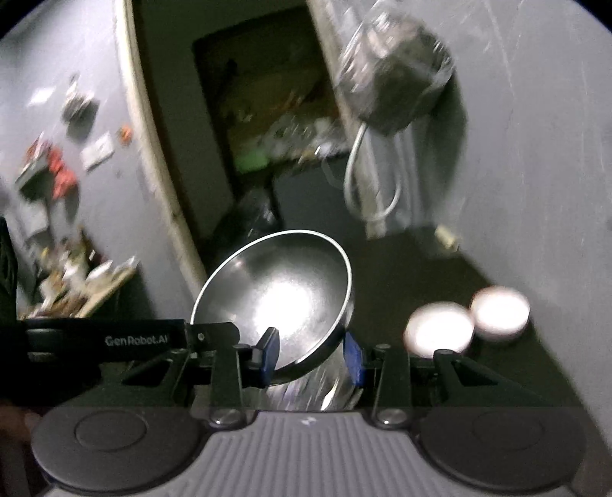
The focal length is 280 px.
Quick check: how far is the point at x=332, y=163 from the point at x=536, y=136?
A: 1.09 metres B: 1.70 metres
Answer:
A
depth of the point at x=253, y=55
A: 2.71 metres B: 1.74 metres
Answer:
B
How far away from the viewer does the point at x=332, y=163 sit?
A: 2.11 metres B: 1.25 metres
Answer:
B
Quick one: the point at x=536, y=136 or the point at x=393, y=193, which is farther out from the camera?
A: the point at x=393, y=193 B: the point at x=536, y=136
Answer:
A
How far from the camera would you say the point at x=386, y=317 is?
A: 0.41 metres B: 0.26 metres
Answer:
A
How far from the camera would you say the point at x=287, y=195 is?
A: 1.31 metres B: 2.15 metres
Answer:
A
